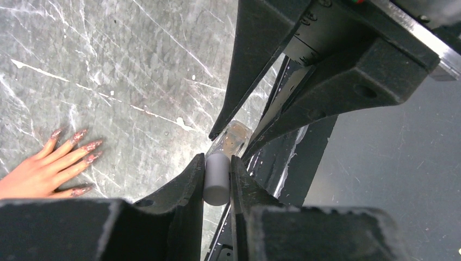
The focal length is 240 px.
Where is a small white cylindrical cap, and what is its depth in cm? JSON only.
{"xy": [216, 186], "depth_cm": 12.1}
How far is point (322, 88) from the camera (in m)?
0.100
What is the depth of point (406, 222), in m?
0.429
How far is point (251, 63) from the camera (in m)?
0.107
